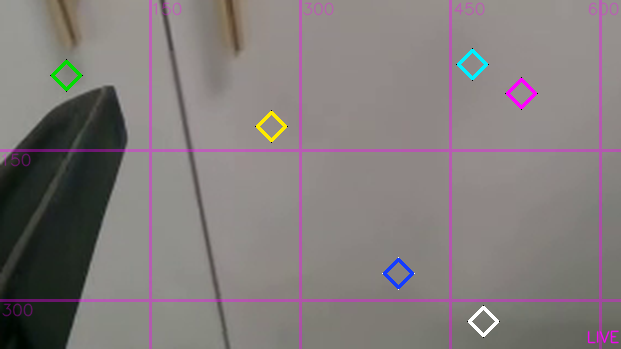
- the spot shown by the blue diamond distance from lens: 0.482 metres.
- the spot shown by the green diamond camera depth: 0.382 metres.
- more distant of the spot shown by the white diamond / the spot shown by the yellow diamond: The spot shown by the white diamond.
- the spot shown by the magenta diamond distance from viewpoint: 0.364 metres.
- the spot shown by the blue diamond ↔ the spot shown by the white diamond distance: 0.083 metres.
